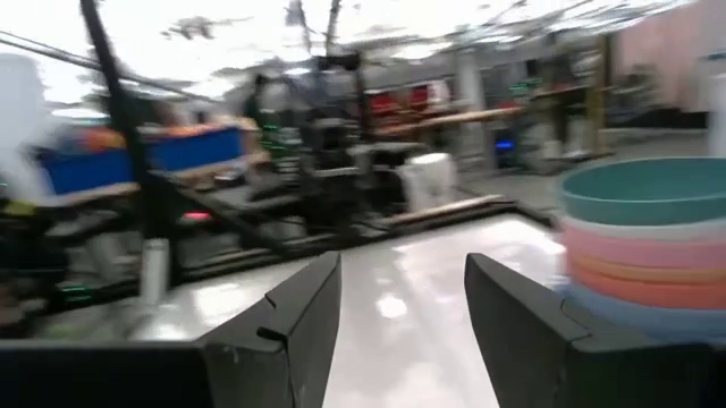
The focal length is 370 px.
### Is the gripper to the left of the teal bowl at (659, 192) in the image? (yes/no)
Yes.

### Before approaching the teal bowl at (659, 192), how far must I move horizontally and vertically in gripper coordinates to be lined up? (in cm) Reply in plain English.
In the gripper's own frame, pointing the fingers straight at the teal bowl at (659, 192) calls for a shift of 27.2 centimeters right and 5.6 centimeters down.

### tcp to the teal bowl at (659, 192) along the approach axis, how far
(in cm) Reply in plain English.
Ignoring sideways offset, the teal bowl at (659, 192) is ahead of the fingertips along the gripper's axis by 24.0 centimeters.

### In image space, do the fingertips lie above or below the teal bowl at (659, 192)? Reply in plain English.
In the image, the fingertips are below the teal bowl at (659, 192).

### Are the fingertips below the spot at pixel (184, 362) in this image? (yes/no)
No.

